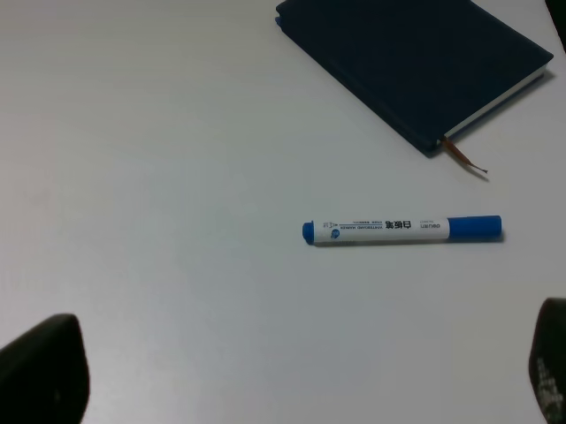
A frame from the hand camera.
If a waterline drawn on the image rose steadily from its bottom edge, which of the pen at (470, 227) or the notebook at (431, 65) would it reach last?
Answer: the notebook
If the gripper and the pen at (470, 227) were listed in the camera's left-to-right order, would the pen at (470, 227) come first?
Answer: no
